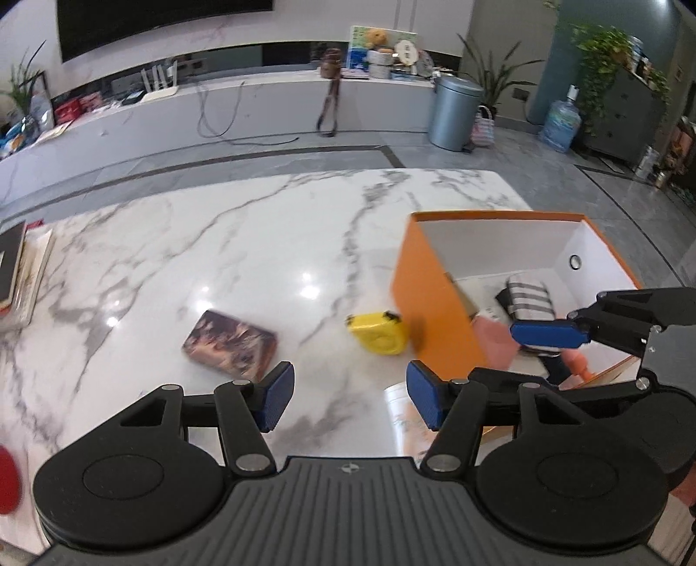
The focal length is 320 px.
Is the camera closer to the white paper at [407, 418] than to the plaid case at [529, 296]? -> Yep
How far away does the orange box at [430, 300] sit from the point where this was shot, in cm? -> It's roughly 29.2 centimetres from the lens.
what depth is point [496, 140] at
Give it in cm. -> Depth: 188.5 centimetres.
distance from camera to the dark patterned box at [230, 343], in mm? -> 308 millimetres.
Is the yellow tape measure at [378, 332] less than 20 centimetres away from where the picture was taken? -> Nope
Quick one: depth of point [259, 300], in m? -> About 0.374 metres.
